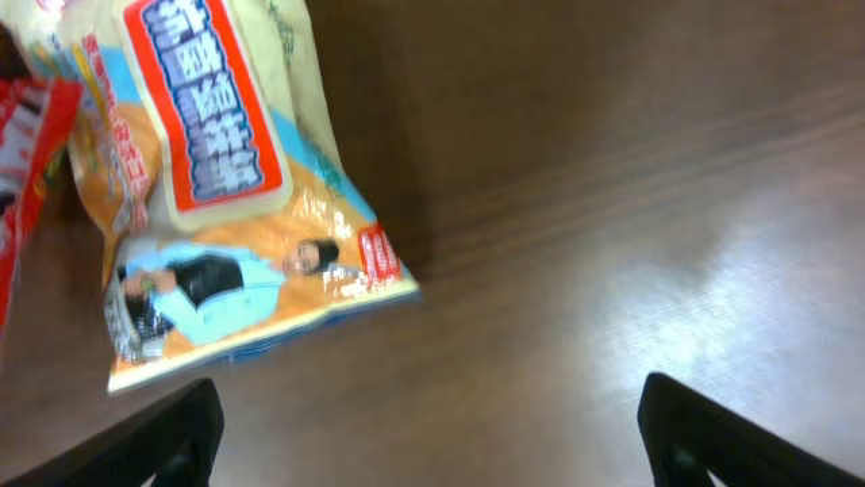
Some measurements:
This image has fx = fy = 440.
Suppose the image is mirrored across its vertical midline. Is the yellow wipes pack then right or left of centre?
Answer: right
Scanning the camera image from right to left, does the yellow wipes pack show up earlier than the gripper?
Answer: no
